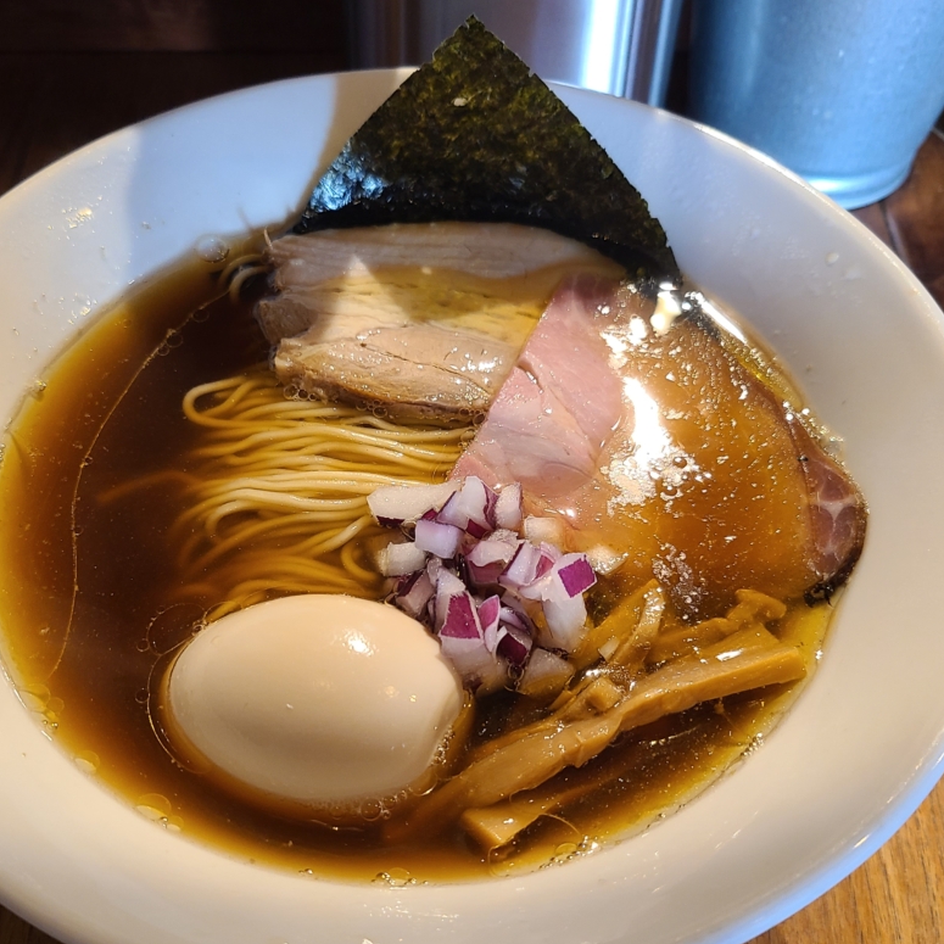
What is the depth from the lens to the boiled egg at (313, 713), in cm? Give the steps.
Edge pixels: (167, 700), (461, 700)
True size across the line of sight ≈ 5.3 cm
Apparent size = 461 − 167 = 294 px
Focal length ≈ 1160 px
Depth = focal length × true size ÷ apparent size = 1160 × 5.3 ÷ 294 = 20.9 cm
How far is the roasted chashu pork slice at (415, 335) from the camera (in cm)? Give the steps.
Edge pixels: (272, 271), (620, 271)
True size across the line of sight ≈ 8.3 cm
Apparent size = 620 − 272 = 348 px
Depth = focal length × true size ÷ apparent size = 1160 × 8.3 ÷ 348 = 27.7 cm
